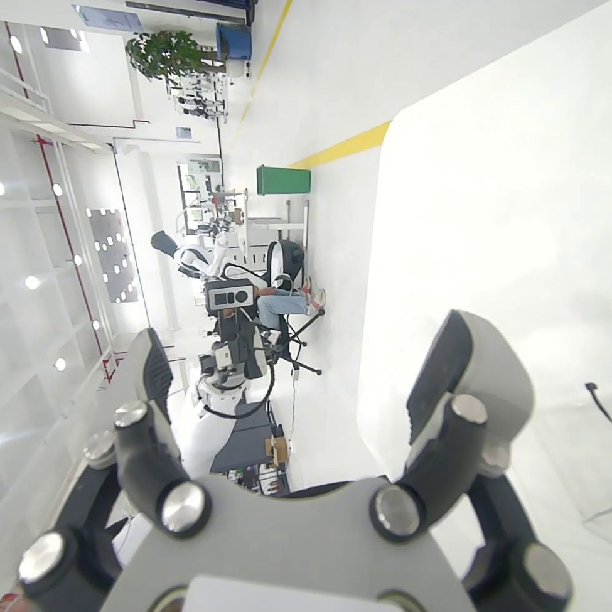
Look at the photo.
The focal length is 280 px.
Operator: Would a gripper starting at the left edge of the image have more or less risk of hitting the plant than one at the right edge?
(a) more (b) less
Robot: (a)
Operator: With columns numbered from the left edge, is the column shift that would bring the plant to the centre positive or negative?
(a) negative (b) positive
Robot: (b)
